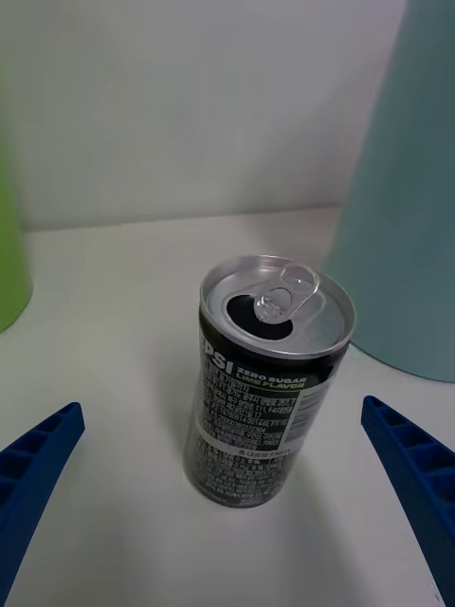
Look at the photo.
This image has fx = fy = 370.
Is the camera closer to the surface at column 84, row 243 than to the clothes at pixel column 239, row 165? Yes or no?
Clothes not visible.

How far do you reckon the surface at column 164, row 10 is from the can at pixel column 270, row 379? [cm] No need to be exact. Leave out the unit.
30

